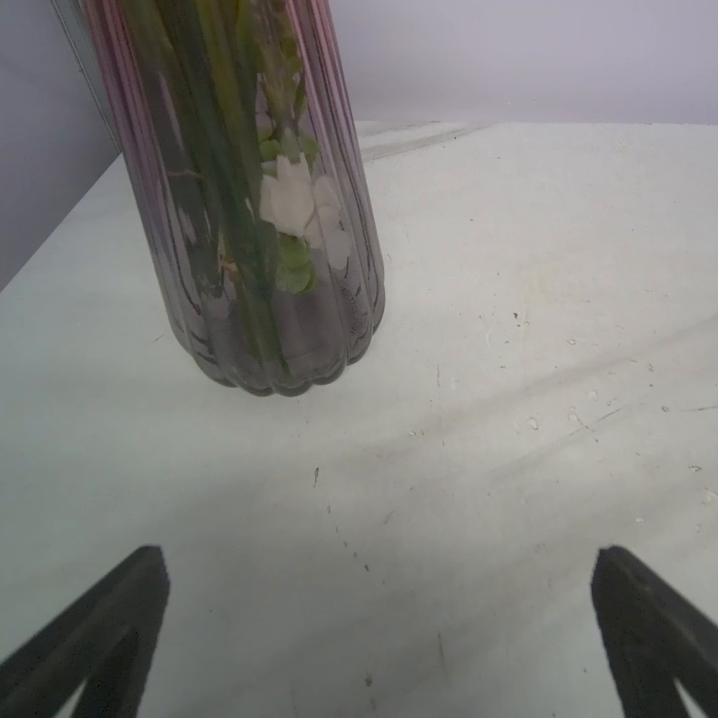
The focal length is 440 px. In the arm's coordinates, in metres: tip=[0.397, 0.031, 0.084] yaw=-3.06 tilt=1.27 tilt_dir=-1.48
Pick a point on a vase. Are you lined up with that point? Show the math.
Vase: pixel (209, 20)
Spot straight below the gripper: (392, 648)
Error right in the picture ≈ -0.045 m
Error up in the picture ≈ 0.101 m
Picture right, in the arm's axes = (cos(yaw), sin(yaw)) = (cos(-3.06), sin(-3.06)) = (-0.997, -0.082)
Picture up, in the arm's axes = (-sin(yaw), cos(yaw)) = (0.082, -0.997)
Move = error right · picture right + error up · picture up = -0.045 · (-0.997, -0.082) + 0.101 · (0.082, -0.997) = (0.053, -0.097) m
Target = tip + move = (0.397, 0.031) + (0.053, -0.097) = (0.450, -0.066) m
Distance to move = √(0.053² + (-0.097)²) = 0.111 m
Lined up (within 0.02 m)? 0.111 ≥ 0.02, so no
